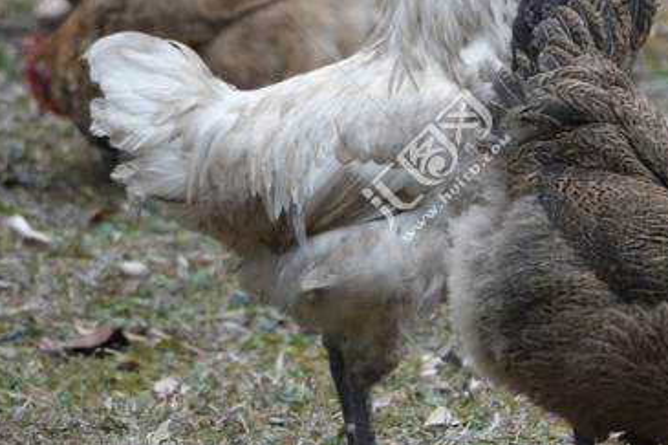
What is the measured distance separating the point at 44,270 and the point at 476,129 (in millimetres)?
3175

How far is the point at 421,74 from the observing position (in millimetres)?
8795

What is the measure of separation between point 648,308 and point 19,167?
5.71m

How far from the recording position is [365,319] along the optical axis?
340 inches

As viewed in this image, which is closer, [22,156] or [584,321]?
[584,321]

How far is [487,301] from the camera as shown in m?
7.82

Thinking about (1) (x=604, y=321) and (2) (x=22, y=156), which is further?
(2) (x=22, y=156)

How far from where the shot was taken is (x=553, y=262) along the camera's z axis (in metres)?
7.72

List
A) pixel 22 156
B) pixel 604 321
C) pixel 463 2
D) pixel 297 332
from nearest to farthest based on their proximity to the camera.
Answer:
pixel 604 321
pixel 463 2
pixel 297 332
pixel 22 156

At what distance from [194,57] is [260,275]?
692 mm

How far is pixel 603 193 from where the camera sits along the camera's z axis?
784 cm

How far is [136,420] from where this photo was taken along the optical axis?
9003 millimetres

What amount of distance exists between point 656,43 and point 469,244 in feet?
24.8

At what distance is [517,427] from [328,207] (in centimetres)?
114

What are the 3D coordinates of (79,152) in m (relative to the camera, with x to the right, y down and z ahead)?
(-1.06, -0.29, 13.32)

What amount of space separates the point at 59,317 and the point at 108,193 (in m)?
2.23

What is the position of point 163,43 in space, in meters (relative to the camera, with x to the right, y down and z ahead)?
(-0.49, -0.52, 9.27)

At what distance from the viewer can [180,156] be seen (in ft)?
29.2

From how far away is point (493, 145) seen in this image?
8301 millimetres

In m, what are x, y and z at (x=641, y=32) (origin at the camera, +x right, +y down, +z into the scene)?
(0.85, -0.53, 8.79)

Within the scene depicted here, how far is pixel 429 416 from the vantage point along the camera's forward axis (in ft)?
31.7

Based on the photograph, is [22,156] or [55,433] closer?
[55,433]

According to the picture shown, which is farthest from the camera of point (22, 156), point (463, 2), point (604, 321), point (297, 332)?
point (22, 156)
